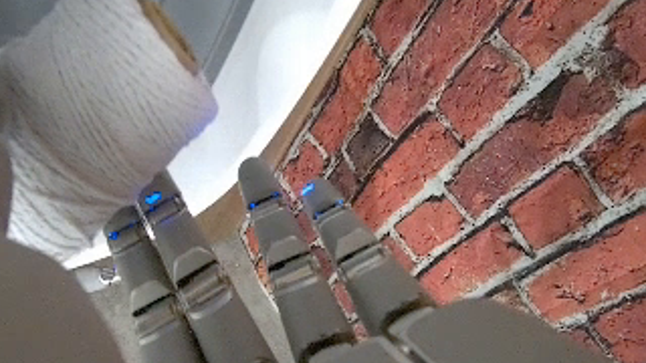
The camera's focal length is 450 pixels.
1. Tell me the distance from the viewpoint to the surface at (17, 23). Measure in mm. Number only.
250
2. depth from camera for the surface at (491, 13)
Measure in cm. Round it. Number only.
54
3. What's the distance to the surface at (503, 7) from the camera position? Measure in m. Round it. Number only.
0.53
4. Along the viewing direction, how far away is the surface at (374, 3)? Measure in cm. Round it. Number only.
62
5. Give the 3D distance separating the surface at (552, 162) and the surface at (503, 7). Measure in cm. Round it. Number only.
15
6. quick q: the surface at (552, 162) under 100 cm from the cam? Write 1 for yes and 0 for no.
1
